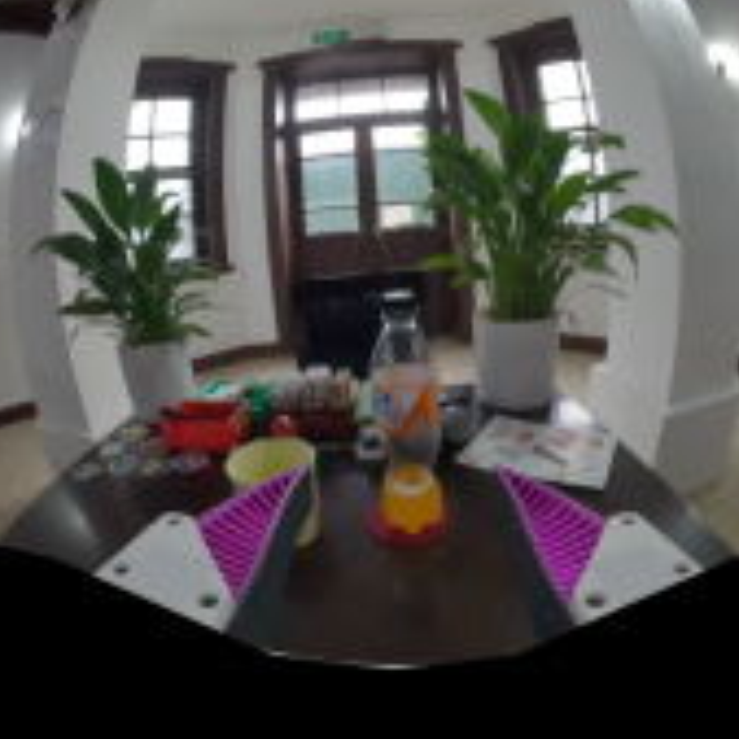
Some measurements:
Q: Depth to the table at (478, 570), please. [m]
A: 0.30 m
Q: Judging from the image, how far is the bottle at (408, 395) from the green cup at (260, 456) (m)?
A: 0.17 m
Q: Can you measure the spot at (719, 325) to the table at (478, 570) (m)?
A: 1.08 m
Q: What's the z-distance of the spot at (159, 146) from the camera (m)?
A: 2.45 m
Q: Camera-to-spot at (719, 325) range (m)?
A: 0.76 m
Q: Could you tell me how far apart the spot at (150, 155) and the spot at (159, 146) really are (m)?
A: 0.13 m
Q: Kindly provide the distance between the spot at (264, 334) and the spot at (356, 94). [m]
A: 2.44 m
